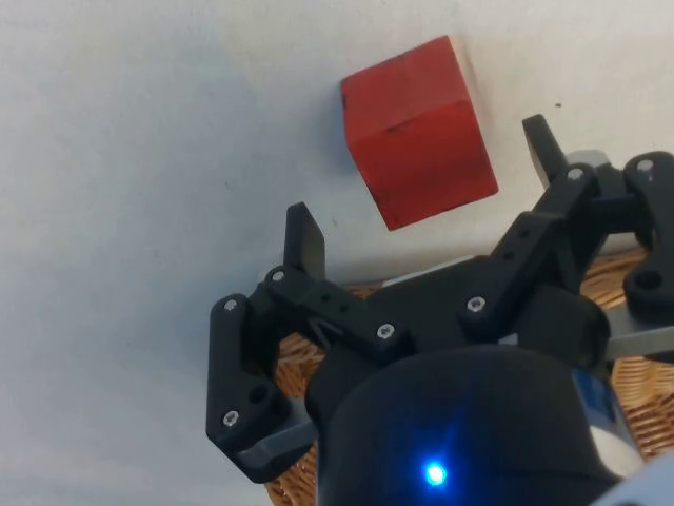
[request] How wide do my fingers need to spread to hold the red cube? In cm, please. Format: JSON
[reply] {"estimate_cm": 4.7}
[request] How much does the red cube measure along its longest side? In cm, please. Format: JSON
[reply] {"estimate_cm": 6.6}
[request] Calculate the distance from the basket at (642, 382) to the red cube at (415, 142). In cm, please. Format: JSON
[reply] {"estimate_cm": 27.2}
[request] Which is further into the scene, the red cube or the basket? Format: JSON
[reply] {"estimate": "basket"}
